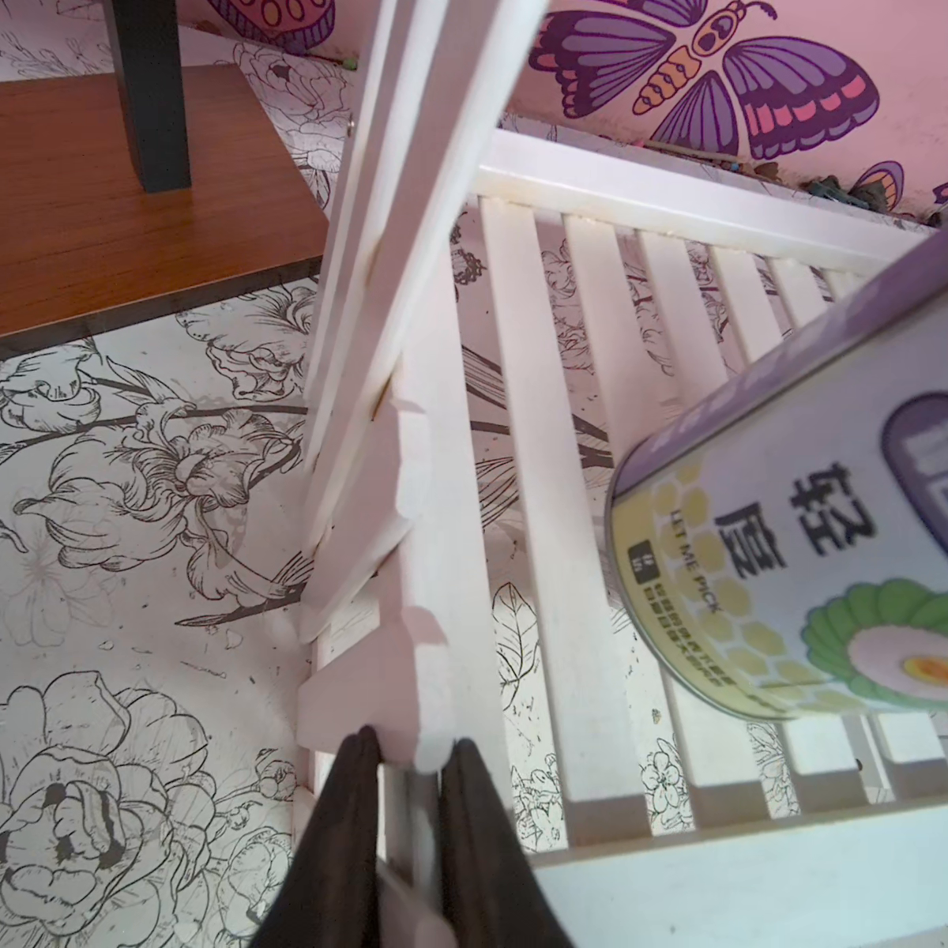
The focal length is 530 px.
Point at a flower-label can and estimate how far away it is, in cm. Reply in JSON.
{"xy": [907, 524], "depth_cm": 8.4}
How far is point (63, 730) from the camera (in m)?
0.196
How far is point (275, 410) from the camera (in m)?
0.268
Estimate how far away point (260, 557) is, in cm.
23.9
